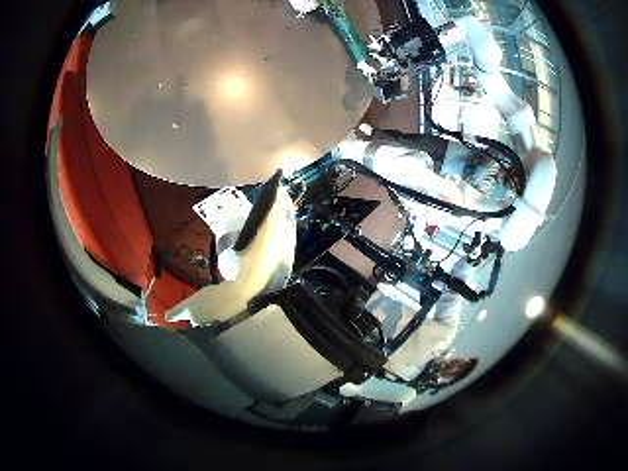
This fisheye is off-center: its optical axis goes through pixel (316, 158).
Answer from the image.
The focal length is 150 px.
distance from the point at (303, 165) to the point at (383, 222)? Give it in centimetres. Format: JSON -> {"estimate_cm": 303.2}
Which sits closer to the camera, the point at (189, 177) or the point at (303, 165), in this frame? Format: JSON -> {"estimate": "point at (189, 177)"}
Quick one: the point at (383, 222) nearer the lens than the point at (277, 130)? Format: JSON -> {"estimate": false}
the depth at the point at (242, 53)? Give it in centimetres. Format: JSON -> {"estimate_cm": 23.2}
Measure the point at (242, 53) to the point at (277, 130), straight line. Give it in centimetres. Format: JSON -> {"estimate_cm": 17.8}
Report the depth value at the point at (334, 42). Give it in centimetres. Format: JSON -> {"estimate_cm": 34.0}
